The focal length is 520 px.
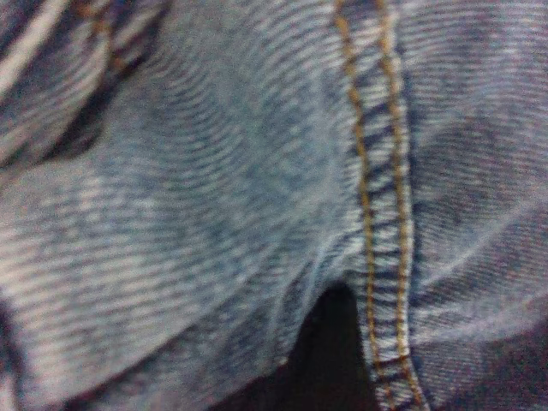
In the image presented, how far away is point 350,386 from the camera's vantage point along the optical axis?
0.278 feet

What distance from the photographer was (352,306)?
4.41 inches

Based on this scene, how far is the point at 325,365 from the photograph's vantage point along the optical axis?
93 mm

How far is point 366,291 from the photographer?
0.378 feet

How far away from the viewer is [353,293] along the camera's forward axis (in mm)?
115

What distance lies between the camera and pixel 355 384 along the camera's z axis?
8.6cm

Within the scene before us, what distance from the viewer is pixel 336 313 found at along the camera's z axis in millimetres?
109

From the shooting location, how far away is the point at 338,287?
0.368 ft
